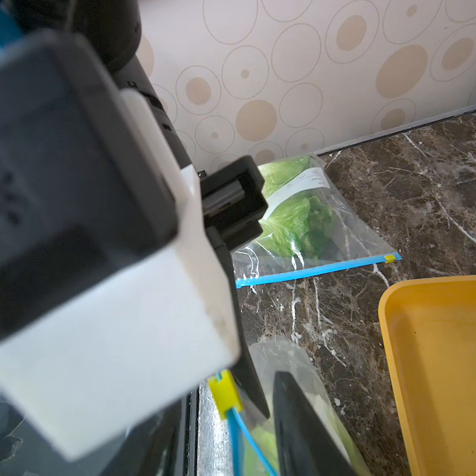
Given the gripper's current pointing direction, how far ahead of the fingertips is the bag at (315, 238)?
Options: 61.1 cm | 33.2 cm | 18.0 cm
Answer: 33.2 cm
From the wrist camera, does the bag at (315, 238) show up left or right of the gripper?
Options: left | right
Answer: right
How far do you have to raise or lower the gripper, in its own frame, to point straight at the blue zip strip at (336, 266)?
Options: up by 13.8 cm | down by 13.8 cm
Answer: down by 13.8 cm
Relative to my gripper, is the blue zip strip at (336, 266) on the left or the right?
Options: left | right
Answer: right
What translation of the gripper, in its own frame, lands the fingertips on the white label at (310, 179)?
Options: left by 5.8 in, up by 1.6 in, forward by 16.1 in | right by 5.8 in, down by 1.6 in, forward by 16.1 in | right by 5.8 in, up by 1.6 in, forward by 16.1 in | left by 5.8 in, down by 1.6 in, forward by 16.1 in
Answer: right by 5.8 in, down by 1.6 in, forward by 16.1 in
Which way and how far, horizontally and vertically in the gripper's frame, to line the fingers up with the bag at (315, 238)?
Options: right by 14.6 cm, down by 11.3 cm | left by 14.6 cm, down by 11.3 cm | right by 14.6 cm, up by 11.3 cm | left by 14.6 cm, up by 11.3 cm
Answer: right by 14.6 cm, down by 11.3 cm
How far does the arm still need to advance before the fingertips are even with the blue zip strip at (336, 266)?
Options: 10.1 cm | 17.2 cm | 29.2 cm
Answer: 29.2 cm
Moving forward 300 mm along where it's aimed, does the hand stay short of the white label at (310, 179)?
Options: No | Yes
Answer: Yes
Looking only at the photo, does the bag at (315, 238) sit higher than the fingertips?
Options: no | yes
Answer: yes
